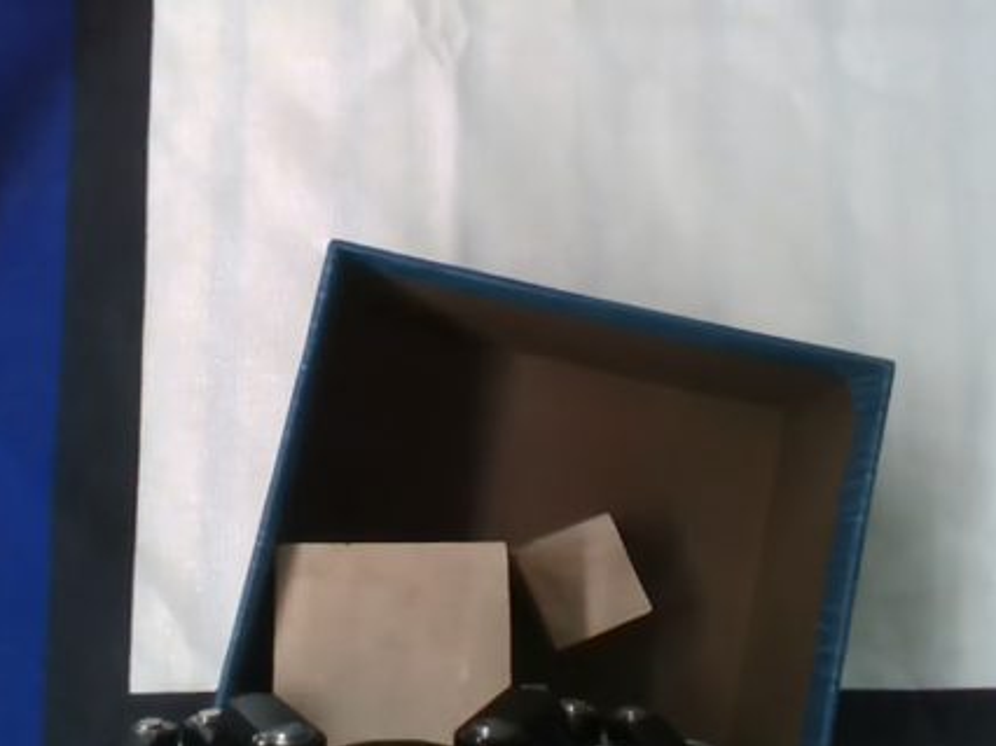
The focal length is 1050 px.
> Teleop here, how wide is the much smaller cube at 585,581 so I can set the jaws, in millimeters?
30 mm
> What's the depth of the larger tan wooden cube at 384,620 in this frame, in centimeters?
26.5 cm
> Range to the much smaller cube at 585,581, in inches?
11.7 in
